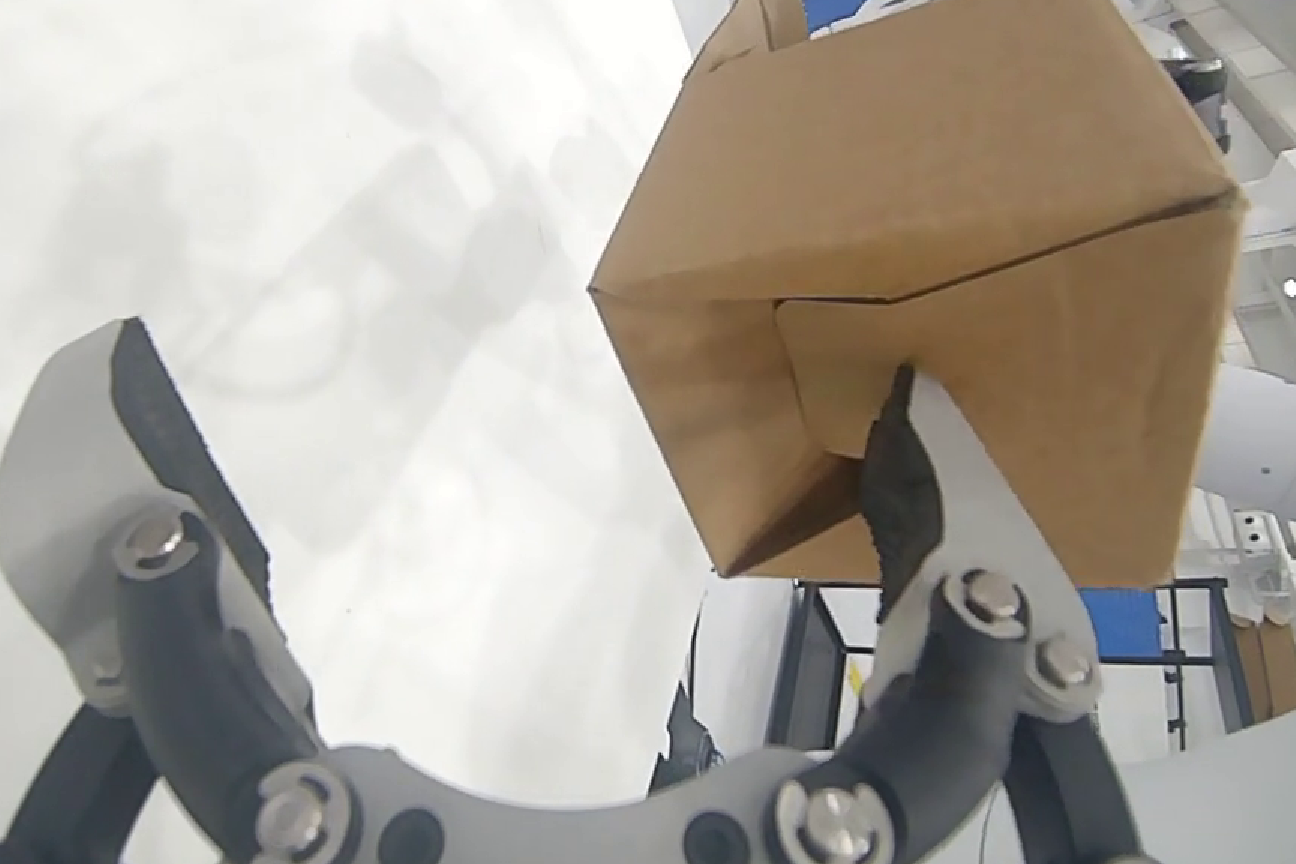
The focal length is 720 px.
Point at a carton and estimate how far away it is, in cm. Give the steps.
Position in the image: (929, 197)
Edge pixels: (600, 260), (1232, 276)
Apparent size = √((1232 - 600)² + (276 - 260)²) = 632 px
Real size ≈ 8.4 cm
Distance from the camera = focal length × real size / apparent size = 720 × 8.4 / 632 = 9.6 cm
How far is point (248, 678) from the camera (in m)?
0.067
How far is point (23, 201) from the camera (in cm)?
19.7
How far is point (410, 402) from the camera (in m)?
0.313
